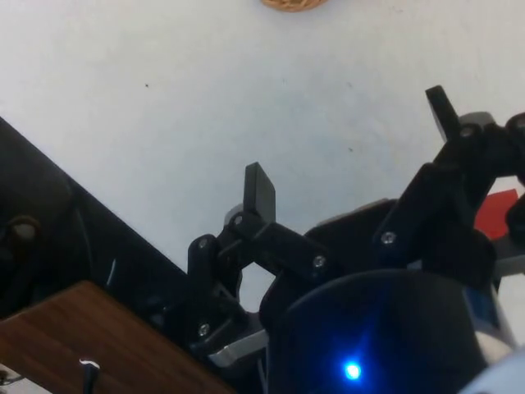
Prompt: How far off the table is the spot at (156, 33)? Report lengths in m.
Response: 0.000 metres

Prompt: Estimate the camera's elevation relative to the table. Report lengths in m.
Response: 0.403 metres

